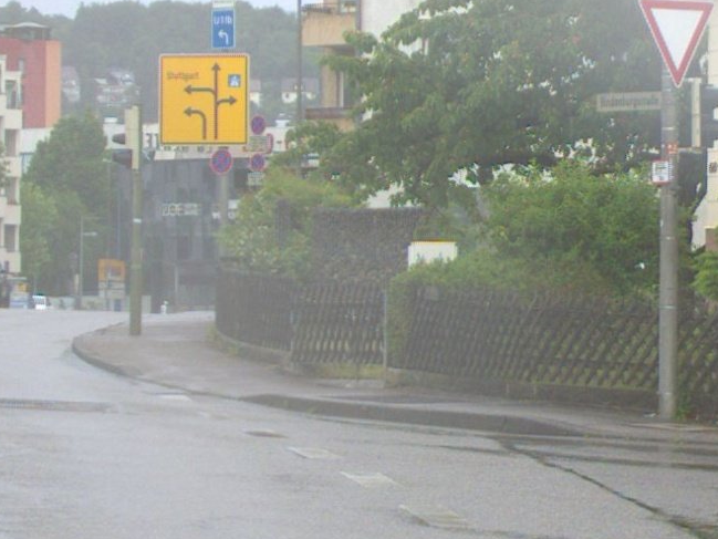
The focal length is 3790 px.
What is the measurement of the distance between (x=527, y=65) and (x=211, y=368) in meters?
5.57

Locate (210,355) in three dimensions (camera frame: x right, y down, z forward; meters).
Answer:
(-1.61, 0.93, 41.27)

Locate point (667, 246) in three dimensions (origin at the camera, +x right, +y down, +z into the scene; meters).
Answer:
(2.97, -0.23, 36.49)

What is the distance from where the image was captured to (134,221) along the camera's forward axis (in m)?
62.5

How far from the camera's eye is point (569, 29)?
42.2 m

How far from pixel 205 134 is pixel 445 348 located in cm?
2706

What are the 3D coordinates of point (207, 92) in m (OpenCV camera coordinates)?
(-2.49, -2.89, 62.57)

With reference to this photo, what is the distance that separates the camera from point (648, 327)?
32444 millimetres

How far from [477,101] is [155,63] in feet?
69.7

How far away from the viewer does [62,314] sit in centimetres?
6263

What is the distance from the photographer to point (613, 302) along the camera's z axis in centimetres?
3586

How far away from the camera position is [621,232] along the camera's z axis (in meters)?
36.3

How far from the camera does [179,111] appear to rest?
62.5 metres

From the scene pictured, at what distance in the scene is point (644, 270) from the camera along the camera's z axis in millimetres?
36377

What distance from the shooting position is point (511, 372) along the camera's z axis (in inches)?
1363

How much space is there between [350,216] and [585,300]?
796 inches
